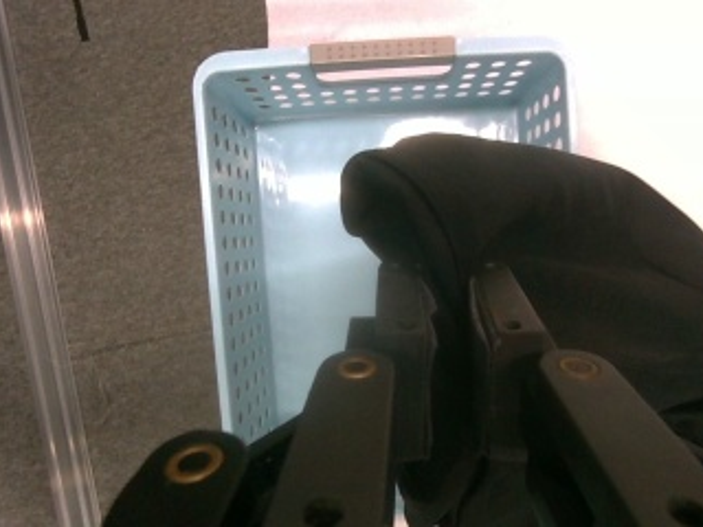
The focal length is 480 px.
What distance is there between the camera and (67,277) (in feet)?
3.468

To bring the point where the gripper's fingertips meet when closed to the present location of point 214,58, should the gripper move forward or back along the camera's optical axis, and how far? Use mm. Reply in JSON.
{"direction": "forward", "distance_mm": 151}

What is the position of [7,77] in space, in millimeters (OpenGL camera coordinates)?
(-692, 376, -1025)

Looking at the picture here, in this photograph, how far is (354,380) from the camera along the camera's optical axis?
0.069 metres

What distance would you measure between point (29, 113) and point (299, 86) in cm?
99.9

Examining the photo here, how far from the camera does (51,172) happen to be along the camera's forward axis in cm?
104.5

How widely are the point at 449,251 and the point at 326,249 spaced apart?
0.813ft

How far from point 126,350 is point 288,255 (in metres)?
0.852

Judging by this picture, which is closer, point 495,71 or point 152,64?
point 495,71

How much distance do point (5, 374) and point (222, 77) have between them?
42.89 inches

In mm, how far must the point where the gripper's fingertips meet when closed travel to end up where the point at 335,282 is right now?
239

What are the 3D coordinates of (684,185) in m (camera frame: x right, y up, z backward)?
(0.247, 0.058, -0.331)

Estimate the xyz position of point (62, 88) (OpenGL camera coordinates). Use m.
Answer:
(-0.592, 0.360, -1.034)

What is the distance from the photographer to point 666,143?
330 mm

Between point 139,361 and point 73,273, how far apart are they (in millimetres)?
230

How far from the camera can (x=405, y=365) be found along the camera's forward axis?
0.261ft

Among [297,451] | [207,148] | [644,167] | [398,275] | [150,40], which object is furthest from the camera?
[150,40]

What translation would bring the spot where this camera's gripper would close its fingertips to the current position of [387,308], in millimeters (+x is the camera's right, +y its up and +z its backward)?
(-13, -1, 23)

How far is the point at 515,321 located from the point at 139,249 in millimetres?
1073

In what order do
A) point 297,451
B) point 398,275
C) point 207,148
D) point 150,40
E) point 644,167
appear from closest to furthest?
point 297,451 < point 398,275 < point 207,148 < point 644,167 < point 150,40

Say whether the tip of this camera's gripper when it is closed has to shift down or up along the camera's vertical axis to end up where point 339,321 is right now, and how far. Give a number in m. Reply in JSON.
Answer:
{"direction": "down", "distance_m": 0.035}

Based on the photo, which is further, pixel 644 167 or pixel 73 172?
pixel 73 172

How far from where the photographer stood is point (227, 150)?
299mm

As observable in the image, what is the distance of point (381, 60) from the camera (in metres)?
0.259

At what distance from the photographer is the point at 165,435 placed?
1066 millimetres

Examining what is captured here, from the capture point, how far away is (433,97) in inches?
12.45

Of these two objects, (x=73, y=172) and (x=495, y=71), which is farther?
(x=73, y=172)
